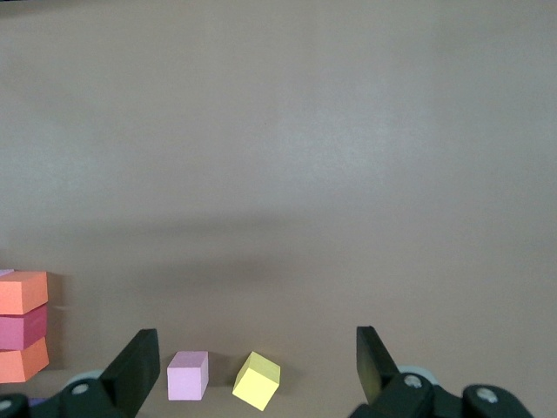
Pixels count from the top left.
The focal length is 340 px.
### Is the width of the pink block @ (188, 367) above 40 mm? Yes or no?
yes

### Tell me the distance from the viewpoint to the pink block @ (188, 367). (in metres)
It's roughly 0.592 m from the lens.

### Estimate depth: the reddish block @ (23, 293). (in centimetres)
57.8 cm or so.

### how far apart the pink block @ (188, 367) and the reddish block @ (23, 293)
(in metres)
About 0.312 m apart.

